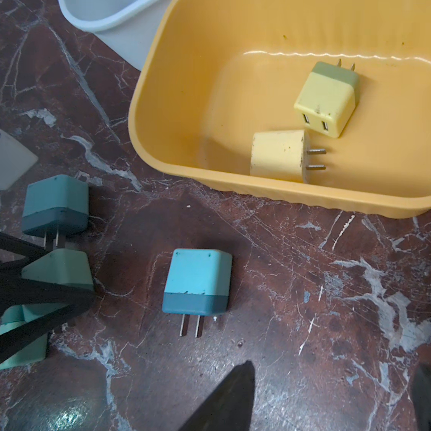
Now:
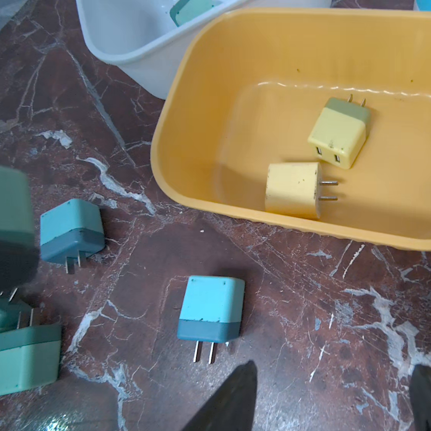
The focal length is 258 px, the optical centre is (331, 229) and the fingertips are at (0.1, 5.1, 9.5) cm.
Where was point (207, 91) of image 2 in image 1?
[189, 58]
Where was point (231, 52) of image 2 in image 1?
[213, 16]
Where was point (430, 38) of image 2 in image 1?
out of view
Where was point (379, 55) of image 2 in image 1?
[368, 15]
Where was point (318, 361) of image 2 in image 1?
[307, 333]
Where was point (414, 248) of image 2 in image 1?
[402, 209]
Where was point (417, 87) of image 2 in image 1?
[409, 50]
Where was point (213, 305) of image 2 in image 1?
[199, 278]
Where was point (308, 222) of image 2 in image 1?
[294, 184]
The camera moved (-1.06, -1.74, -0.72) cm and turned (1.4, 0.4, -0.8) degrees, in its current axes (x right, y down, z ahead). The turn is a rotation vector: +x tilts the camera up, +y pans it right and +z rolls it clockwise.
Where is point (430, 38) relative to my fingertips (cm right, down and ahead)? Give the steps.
Same point in image 1: out of view, so can't triangulate
Depth by eye ≈ 19.6 cm
Right of the camera ≈ 7.5 cm
Down from the camera ≈ -13.6 cm
Offset = (right, down, depth) - fingertips = (7.5, -13.6, 19.6) - (0.1, 5.1, 9.5) = (7.4, -18.7, 10.1) cm
Between the fingers? no
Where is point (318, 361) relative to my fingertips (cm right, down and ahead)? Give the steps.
Same point in image 1: (307, 333)
Lens distortion: small, but non-square pixels can throw off triangulation
Depth by eye ≈ 20.3 cm
Right of the camera ≈ -1.0 cm
Down from the camera ≈ 9.7 cm
Offset = (right, down, depth) - fingertips = (-1.0, 9.7, 20.3) - (0.1, 5.1, 9.5) = (-1.1, 4.6, 10.8) cm
Between the fingers? no
